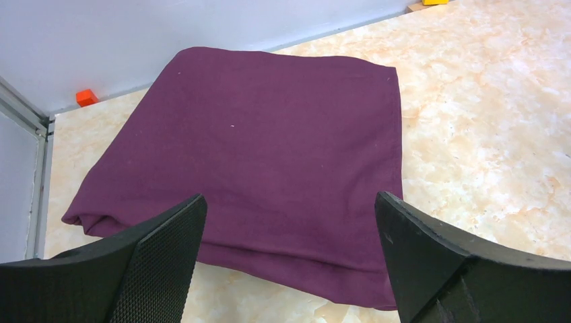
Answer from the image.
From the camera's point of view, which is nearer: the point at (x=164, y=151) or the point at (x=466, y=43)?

the point at (x=164, y=151)

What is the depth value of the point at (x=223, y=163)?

36.6 cm

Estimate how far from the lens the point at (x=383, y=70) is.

42.0 cm

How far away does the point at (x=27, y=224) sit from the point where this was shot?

42.7 cm

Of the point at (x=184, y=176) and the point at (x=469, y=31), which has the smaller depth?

the point at (x=184, y=176)

